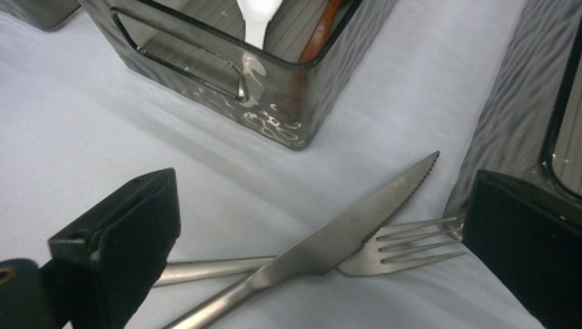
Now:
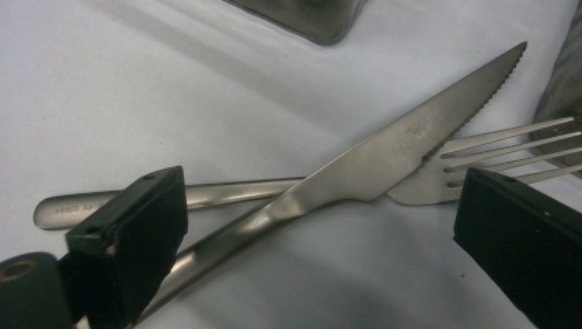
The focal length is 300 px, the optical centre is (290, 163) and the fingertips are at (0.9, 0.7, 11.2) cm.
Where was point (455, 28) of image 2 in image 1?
[392, 135]
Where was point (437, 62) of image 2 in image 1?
[378, 162]
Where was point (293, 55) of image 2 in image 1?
[271, 157]
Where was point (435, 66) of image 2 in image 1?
[377, 166]
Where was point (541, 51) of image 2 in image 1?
[455, 153]
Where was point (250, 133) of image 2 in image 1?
[238, 220]
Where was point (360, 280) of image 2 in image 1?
out of view
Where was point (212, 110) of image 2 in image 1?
[210, 201]
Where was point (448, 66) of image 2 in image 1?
[386, 166]
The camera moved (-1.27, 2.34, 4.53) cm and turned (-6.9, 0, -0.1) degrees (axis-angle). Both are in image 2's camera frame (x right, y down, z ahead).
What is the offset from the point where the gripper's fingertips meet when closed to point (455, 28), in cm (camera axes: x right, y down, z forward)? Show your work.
In image 1: (392, 135)
Lens distortion: small
With the camera's turn undone = (392, 135) rotated by (6.9, 0, 0.1) degrees = (394, 98)
Parallax in y = 98 - 28 = 70 px
Pixels from centre = 98 - 163 = -65 px
Depth = (focal length × move down - pixels from centre × move ahead) / parallax = (300 × 2.34 - (-65) × 4.53) / 70 = (702 - (-294.45)) / 70 = 996.45 / 70 = 14.2 cm
Right of the camera = (x - centre x) × depth / focal length = (455 - 290) × 14.2 / 300 = 7.8 cm
Down from the camera = (y - centre y) × depth / focal length = (28 - 163) × 14.2 / 300 = -6.4 cm
Offset = (right, down, depth) - fingertips = (7.8, -6.4, 14.2) - (0.9, 0.7, 11.2) = (6.9, -7.1, 3.0) cm
Between the fingers? no
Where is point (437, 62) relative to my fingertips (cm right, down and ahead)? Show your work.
In image 1: (378, 162)
Lens distortion: small
With the camera's turn undone = (378, 162) rotated by (6.9, 0, 0.1) degrees = (379, 126)
Parallax in y = 126 - 62 = 64 px
Pixels from centre = 126 - 163 = -37 px
Depth = (focal length × move down - pixels from centre × move ahead) / parallax = (300 × 2.34 - (-37) × 4.53) / 64 = (702 - (-167.61)) / 64 = 869.61 / 64 = 13.6 cm
Right of the camera = (x - centre x) × depth / focal length = (437 - 290) × 13.6 / 300 = 6.7 cm
Down from the camera = (y - centre y) × depth / focal length = (62 - 163) × 13.6 / 300 = -4.6 cm
Offset = (right, down, depth) - fingertips = (6.7, -4.6, 13.6) - (0.9, 0.7, 11.2) = (5.8, -5.3, 2.4) cm
Between the fingers? no
